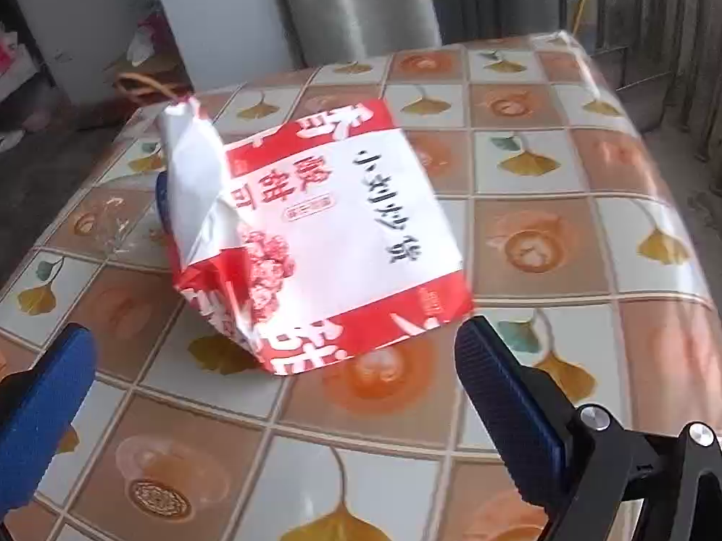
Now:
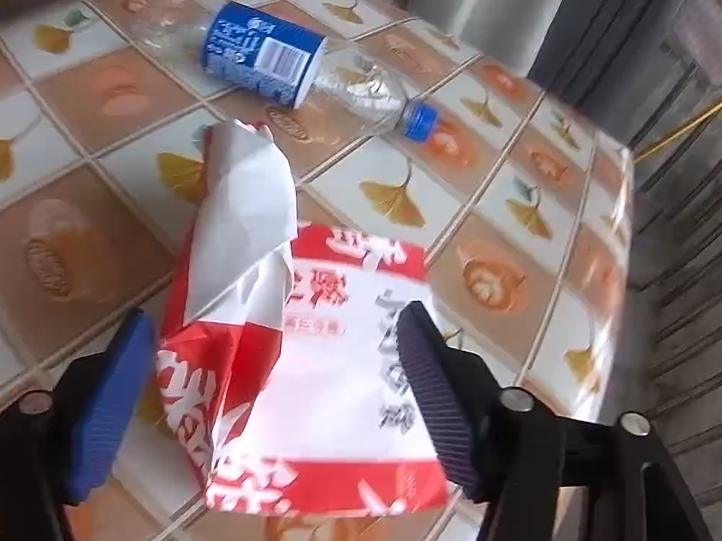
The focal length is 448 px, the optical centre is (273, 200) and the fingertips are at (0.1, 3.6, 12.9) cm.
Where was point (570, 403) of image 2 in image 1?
[669, 285]
